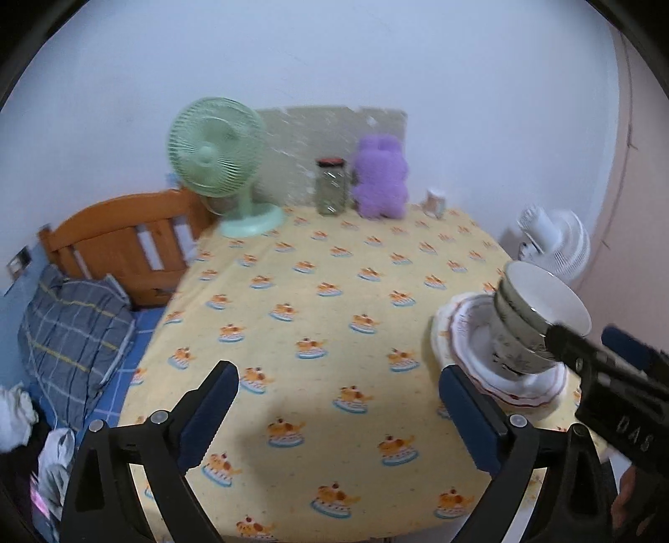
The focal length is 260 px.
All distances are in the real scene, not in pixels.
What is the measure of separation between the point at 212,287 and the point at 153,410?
23.6 centimetres

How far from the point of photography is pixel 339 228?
1.887ft

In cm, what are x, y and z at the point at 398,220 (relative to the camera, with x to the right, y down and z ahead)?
(15.4, -17.7, 61.5)

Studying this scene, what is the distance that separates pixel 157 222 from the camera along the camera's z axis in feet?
2.11

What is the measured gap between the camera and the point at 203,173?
16.27 inches

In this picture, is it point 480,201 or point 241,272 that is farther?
point 480,201

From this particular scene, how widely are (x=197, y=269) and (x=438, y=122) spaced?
70.6cm

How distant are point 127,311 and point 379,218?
0.91 metres

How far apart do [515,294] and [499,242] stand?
786 mm

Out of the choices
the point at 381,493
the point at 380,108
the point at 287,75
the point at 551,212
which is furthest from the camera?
the point at 551,212

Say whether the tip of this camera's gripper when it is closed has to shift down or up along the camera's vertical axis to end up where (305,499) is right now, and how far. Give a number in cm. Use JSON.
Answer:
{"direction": "down", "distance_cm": 15.8}

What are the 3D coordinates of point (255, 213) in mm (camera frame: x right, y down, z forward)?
(-205, -197, 603)

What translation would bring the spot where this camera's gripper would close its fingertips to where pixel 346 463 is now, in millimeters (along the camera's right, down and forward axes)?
(9, 133, 80)

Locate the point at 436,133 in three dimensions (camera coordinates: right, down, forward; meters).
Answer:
(0.276, -0.441, 0.581)

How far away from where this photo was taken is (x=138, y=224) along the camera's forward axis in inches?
24.85

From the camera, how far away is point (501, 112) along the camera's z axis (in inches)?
20.37

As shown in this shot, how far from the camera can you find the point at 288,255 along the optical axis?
48.9 centimetres

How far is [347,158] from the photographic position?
62.7 cm

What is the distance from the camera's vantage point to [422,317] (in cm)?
36.4

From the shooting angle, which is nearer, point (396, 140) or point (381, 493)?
point (381, 493)

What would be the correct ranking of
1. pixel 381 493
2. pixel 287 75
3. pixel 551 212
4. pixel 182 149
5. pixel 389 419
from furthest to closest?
pixel 551 212
pixel 287 75
pixel 182 149
pixel 389 419
pixel 381 493

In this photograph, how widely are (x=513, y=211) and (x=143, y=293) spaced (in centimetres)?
143.5

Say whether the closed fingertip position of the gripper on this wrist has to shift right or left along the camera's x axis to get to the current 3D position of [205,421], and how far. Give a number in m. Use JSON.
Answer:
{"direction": "left", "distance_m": 0.046}

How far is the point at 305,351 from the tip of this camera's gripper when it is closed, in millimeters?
196

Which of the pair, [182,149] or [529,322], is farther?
[182,149]

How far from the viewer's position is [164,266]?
29.51 inches

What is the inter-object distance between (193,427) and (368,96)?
714mm
